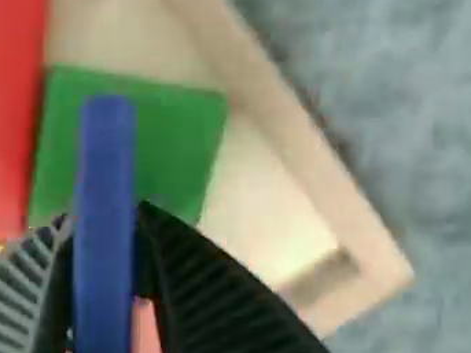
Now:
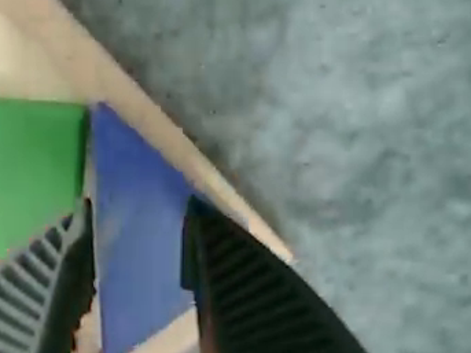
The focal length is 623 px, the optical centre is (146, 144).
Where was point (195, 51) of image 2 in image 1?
[342, 44]
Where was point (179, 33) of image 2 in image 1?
[328, 23]
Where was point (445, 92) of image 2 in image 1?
out of view
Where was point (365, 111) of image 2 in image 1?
out of view
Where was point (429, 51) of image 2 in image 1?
out of view
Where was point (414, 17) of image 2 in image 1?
out of view
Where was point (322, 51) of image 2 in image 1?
out of view
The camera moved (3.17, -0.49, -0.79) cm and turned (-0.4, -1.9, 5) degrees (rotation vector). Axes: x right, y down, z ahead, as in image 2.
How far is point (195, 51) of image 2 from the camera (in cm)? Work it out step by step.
Match in image 1: (342, 44)
Lens distortion: small
Corrected for the turn = (342, 44) rotated by (0.4, 1.9, -5) degrees = (355, 21)
Shift in x = 355 - 195 = 160 px
Pixels from centre = 355 - 146 = 209 px
Depth = (focal length * move right - pixels from centre * move ahead) / shift = (623 * 3.17 - 209 * (-0.79)) / 160 = (1974.91 - (-165.11)) / 160 = 2140.02 / 160 = 13.4 cm
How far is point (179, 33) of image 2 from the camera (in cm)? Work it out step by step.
Match in image 1: (328, 23)
Lens distortion: small
Corrected for the turn = (328, 23) rotated by (0.4, 1.9, -5) degrees = (339, 1)
Shift in x = 339 - 179 = 160 px
Pixels from centre = 339 - 146 = 193 px
Depth = (focal length * move right - pixels from centre * move ahead) / shift = (623 * 3.17 - 193 * (-0.79)) / 160 = (1974.91 - (-152.47)) / 160 = 2127.38 / 160 = 13.3 cm
